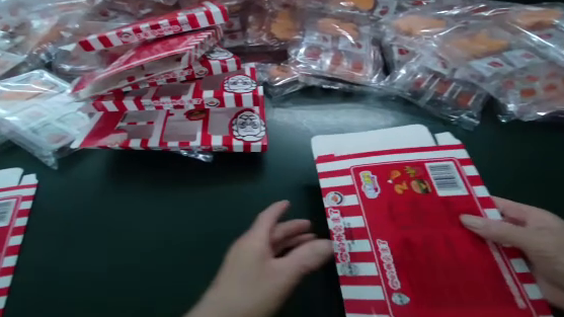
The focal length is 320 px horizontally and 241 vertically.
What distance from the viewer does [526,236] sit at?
0.293m

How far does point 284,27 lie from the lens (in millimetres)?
526

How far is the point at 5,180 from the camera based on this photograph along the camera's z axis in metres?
0.391

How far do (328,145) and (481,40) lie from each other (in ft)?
1.252

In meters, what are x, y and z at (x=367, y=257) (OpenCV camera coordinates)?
(0.074, 0.113, 0.327)

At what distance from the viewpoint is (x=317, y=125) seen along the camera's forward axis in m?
0.466

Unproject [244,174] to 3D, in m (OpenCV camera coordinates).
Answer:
(-0.051, 0.026, 0.434)

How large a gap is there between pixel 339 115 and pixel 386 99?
0.349ft

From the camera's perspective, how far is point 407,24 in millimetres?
524

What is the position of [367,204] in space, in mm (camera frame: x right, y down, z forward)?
(81, 55, 338)

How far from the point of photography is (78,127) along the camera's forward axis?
1.384 ft

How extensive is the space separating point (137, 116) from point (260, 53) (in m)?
0.276

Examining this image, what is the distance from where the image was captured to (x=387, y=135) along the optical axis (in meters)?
0.368

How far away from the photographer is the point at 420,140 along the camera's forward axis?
1.179ft

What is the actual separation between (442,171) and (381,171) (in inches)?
2.16

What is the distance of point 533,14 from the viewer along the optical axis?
1.715 feet

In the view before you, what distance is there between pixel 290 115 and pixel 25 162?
0.377 meters
